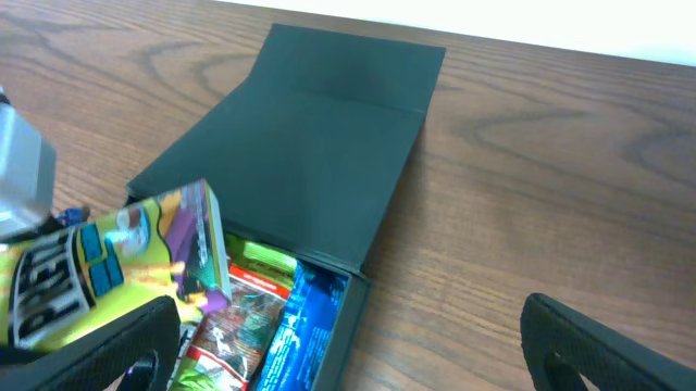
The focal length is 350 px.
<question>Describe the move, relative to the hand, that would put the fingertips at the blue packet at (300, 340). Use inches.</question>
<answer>Left 1.3 in, down 5.3 in, forward 4.7 in.</answer>
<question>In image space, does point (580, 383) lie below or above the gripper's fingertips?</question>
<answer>Below.</answer>
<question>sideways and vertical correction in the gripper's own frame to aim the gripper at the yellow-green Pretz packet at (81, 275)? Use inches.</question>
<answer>Left 5.5 in, down 1.8 in.</answer>
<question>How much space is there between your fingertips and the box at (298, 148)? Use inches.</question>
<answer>9.0 in.</answer>
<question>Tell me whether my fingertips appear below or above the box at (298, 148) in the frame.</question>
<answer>Below.</answer>
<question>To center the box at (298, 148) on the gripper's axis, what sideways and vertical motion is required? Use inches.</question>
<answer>Left 1.6 in, down 0.8 in.</answer>
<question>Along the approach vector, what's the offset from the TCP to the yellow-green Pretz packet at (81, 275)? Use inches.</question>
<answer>3.0 in.</answer>
